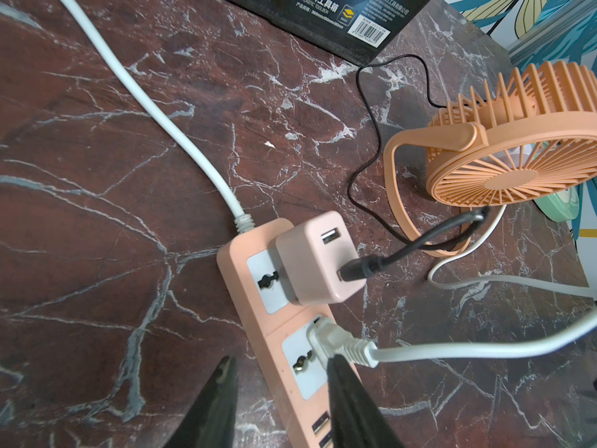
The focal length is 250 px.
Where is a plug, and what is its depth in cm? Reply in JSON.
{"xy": [316, 248], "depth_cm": 11.8}
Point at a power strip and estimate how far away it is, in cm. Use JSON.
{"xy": [276, 321], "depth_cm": 14.8}
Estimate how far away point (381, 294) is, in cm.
23.1
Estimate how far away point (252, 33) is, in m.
0.24
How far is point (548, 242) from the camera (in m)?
0.43
